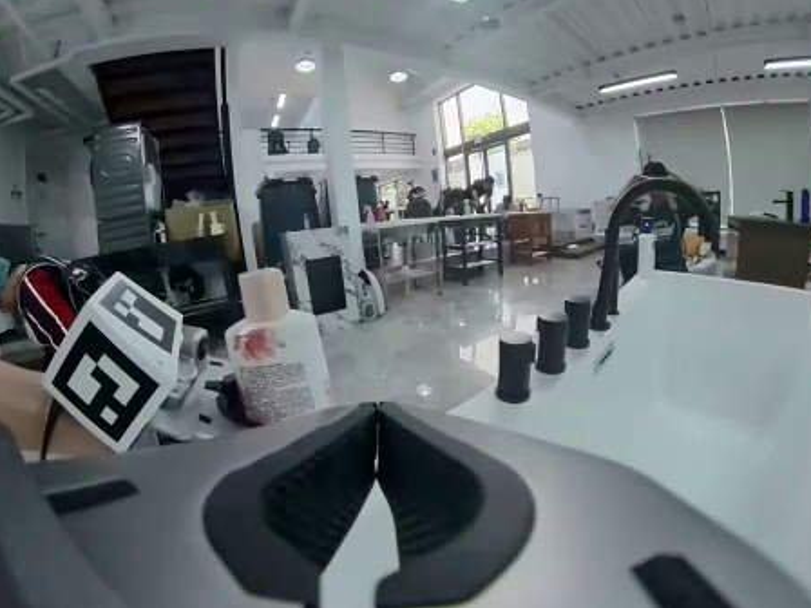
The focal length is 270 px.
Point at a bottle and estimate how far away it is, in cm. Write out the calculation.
Location: (274, 346)
Endpoints: (228, 355), (318, 332)
Size in pixels = √((318 − 228)² + (355 − 332)²) = 93 px
True size ≈ 6.2 cm
Distance from the camera = focal length × true size ÷ size in pixels = 270 × 6.2 ÷ 93 = 18.0 cm
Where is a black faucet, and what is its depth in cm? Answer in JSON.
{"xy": [600, 321], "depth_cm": 46.7}
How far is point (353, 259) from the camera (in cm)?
228.7
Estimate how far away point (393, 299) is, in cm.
292.6
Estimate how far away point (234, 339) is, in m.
0.17
